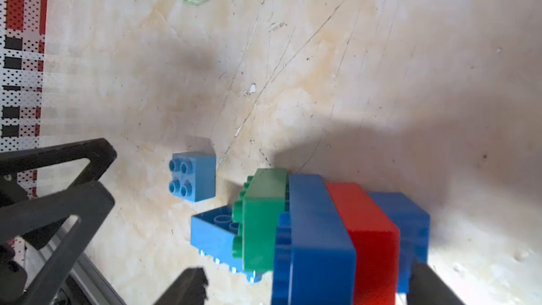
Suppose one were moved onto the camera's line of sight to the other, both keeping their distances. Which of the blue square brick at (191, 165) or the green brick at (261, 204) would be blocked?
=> the blue square brick
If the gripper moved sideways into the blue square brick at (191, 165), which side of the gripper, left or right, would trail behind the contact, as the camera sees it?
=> right
